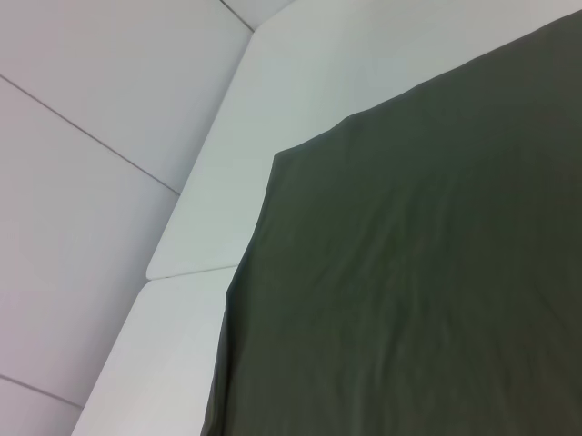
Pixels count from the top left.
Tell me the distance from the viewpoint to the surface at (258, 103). 93.3 centimeters.
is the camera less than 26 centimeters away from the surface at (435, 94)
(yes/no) No.
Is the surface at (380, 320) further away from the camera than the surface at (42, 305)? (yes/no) No.
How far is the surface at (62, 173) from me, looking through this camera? 87.5 centimeters.
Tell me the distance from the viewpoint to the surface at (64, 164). 87.8 centimeters.
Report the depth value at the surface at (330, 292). 53.9 centimeters.
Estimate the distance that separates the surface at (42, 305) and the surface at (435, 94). 64.5 centimeters.
